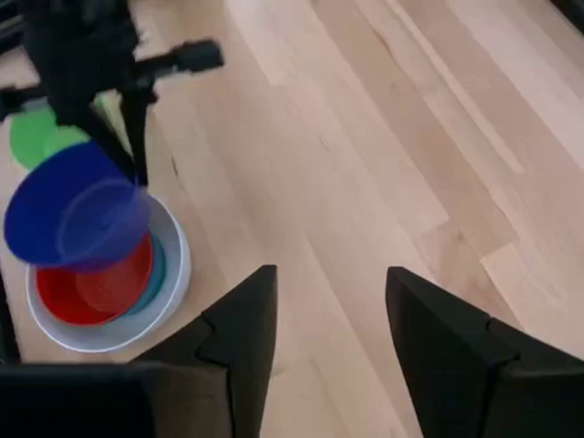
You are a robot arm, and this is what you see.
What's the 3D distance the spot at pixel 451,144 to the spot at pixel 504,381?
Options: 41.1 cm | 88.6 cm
41.1 cm
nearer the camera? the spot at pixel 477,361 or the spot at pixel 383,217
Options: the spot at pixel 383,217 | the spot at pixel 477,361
the spot at pixel 477,361
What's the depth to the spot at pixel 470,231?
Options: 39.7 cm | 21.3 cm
39.7 cm
